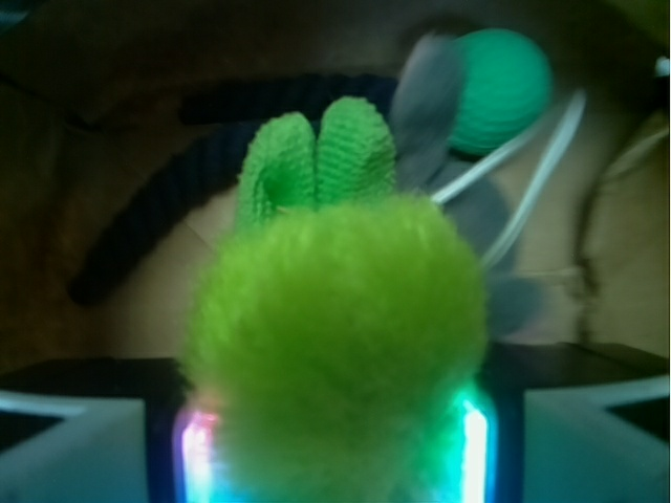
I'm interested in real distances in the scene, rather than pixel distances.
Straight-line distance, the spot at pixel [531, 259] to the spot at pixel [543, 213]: 2.2 centimeters.
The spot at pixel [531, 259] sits 15.0 centimeters from the camera.
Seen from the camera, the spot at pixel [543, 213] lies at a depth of 15.0 centimeters.
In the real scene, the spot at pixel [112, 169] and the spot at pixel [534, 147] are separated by 20.1 centimeters, point to point.
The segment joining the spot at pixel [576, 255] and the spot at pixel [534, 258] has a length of 2.0 centimeters.
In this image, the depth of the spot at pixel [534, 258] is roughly 15.0 centimeters.
